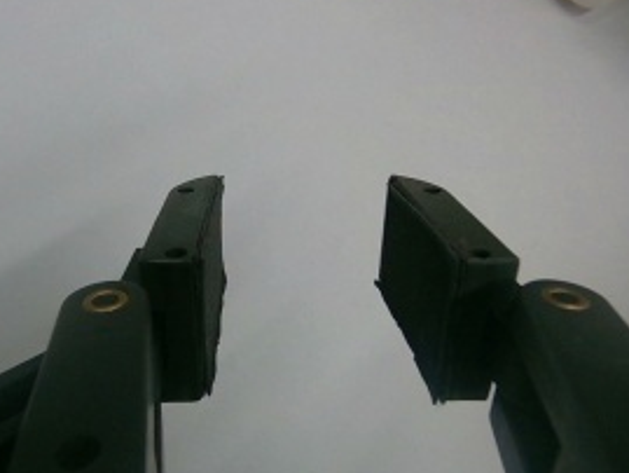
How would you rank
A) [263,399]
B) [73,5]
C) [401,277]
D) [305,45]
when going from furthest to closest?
[305,45] > [73,5] > [263,399] > [401,277]

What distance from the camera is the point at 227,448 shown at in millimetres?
148

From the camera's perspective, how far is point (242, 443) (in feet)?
0.493

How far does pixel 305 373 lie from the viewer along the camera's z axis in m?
0.168

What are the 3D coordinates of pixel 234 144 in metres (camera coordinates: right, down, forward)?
(-0.030, -0.035, 0.190)

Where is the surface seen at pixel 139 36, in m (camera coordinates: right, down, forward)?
(-0.067, -0.076, 0.189)

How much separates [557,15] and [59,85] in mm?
311

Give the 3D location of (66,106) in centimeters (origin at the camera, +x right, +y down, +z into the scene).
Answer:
(-8.4, -4.4, 16.5)

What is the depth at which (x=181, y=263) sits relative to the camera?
0.257ft

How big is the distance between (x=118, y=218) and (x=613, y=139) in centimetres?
28.8

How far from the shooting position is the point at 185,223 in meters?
0.090

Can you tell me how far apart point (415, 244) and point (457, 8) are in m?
0.240

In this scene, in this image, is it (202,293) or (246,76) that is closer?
(202,293)

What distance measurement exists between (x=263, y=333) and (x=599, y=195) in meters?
0.212

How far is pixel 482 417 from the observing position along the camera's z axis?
0.195 metres

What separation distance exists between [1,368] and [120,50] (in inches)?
4.65

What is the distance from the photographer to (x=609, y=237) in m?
0.273

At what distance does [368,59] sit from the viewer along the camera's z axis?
0.795 ft

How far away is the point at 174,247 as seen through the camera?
0.269ft

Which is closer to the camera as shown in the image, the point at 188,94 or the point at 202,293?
the point at 202,293

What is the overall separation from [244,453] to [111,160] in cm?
10.3

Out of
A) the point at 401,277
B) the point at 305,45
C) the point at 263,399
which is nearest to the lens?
the point at 401,277
